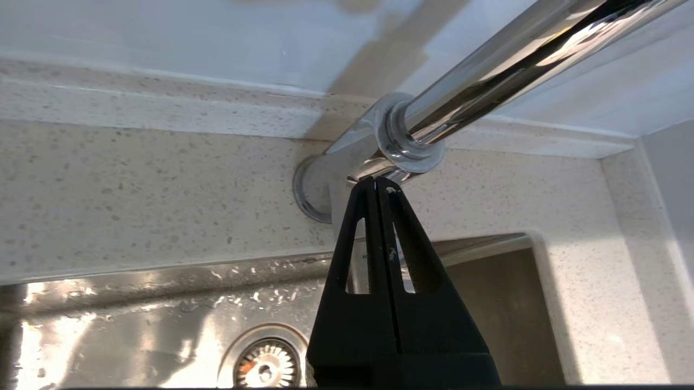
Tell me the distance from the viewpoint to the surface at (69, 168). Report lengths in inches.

7.7

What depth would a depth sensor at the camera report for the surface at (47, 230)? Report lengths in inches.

7.3

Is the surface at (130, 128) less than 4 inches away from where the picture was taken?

No.

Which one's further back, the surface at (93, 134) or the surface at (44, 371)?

surface at (44, 371)

